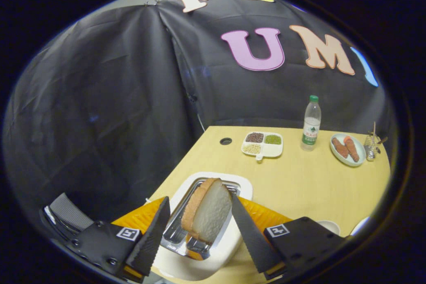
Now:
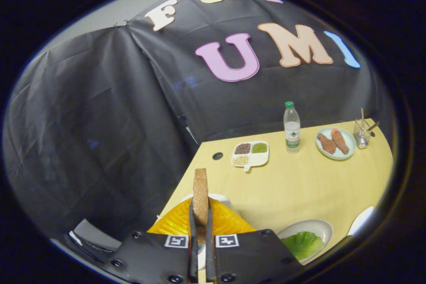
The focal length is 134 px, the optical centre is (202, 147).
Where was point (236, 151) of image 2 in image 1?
[247, 139]
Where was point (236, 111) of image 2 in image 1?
[252, 100]
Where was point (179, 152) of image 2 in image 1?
[183, 132]
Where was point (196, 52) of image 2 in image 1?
[222, 37]
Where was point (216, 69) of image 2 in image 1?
[240, 55]
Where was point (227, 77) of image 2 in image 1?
[248, 65]
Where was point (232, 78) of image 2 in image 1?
[254, 66]
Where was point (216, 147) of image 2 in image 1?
[224, 133]
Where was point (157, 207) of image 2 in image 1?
[147, 189]
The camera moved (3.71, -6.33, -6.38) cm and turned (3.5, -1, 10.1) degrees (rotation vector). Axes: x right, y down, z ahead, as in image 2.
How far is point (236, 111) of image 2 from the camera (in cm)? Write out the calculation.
Same point in image 1: (252, 100)
Lens distortion: too large to triangulate
Depth ≈ 76.7 cm
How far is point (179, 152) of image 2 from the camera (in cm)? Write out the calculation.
Same point in image 1: (183, 132)
Lens distortion: small
Without the rotation = (183, 132) rotated by (-3.5, 1, -10.1) degrees = (184, 144)
Parallax in y = 144 - 152 = -8 px, too small to triangulate
Depth ≈ 86.7 cm
